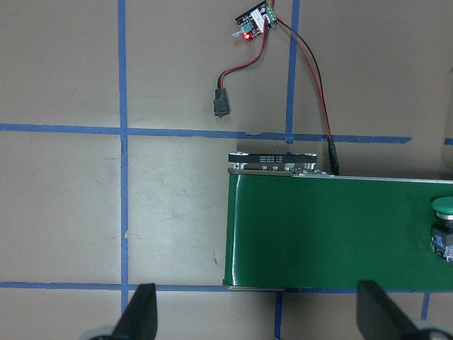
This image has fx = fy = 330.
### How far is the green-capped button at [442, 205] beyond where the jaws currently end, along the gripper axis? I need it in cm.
26.0 centimeters

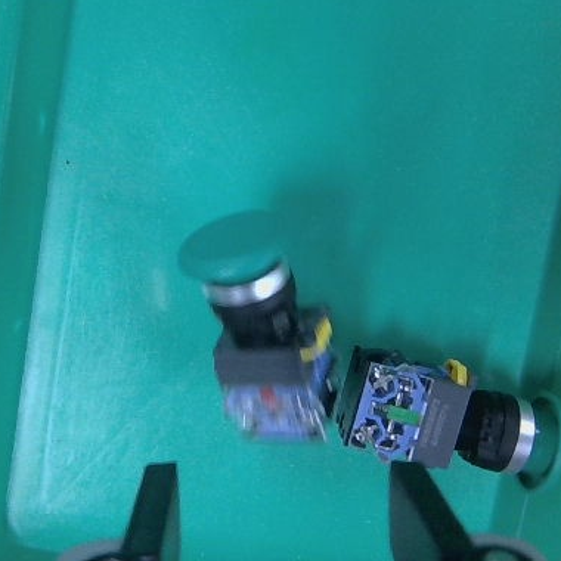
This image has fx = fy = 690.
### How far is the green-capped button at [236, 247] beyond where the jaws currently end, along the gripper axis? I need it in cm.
7.7 centimeters

